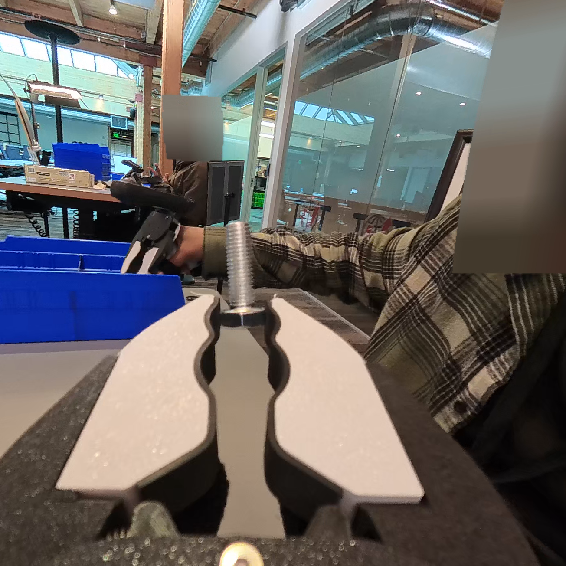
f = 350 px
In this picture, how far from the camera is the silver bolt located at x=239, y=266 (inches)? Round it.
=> 5 in
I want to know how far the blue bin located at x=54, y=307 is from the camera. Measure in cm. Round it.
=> 42 cm
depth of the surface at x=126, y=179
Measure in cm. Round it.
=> 197 cm
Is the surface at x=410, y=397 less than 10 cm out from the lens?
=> yes
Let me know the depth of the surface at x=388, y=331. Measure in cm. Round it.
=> 42 cm
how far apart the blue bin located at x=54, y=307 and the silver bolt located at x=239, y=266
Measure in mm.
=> 404 mm
